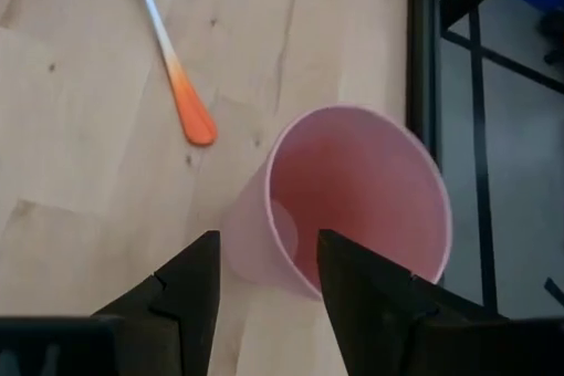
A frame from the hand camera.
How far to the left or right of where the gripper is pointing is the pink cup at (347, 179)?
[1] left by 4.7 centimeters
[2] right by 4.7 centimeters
2
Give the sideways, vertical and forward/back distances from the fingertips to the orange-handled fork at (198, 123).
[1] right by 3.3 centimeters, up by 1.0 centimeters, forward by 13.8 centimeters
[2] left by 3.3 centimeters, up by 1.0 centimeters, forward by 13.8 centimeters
2
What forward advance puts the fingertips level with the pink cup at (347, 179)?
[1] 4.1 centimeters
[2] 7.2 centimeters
2
